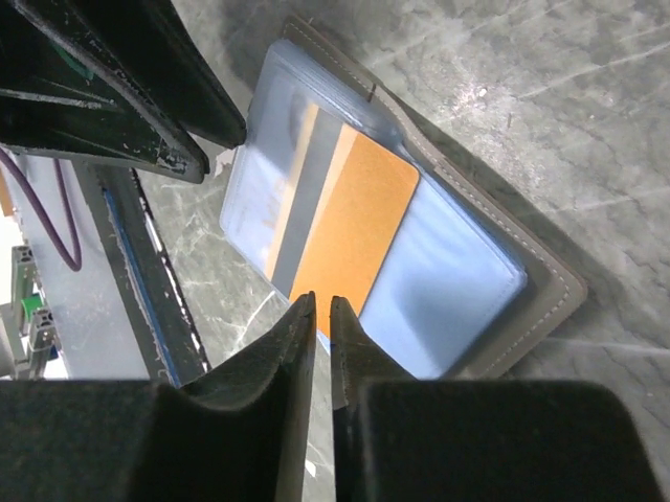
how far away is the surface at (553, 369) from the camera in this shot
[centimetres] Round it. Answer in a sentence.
Relative to the camera, the surface at (553, 369) sits at a depth of 14 cm.
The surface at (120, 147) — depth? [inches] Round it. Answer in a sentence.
In this image, the depth of the surface at (120, 147) is roughly 7 in.
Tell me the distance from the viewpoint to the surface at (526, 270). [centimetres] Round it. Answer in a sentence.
The distance from the camera to the surface at (526, 270) is 13 cm.
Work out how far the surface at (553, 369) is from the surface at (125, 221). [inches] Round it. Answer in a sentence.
The Euclidean distance from the surface at (553, 369) to the surface at (125, 221) measures 14 in.
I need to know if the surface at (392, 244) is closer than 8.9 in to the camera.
Yes
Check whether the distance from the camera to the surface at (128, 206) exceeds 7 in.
Yes
